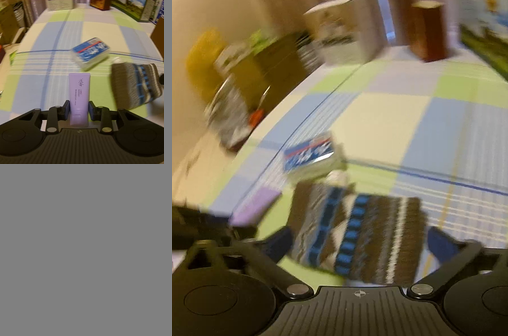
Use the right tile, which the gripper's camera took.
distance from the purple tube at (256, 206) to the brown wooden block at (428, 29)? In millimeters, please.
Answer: 478 millimeters
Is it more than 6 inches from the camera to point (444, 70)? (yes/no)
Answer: yes
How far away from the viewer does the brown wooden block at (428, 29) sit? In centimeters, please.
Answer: 36.0 centimeters
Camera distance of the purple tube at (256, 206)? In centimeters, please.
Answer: 29.7 centimeters
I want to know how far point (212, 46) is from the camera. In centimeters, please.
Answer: 107.1 centimeters
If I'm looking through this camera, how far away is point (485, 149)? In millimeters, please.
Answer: 227 millimeters
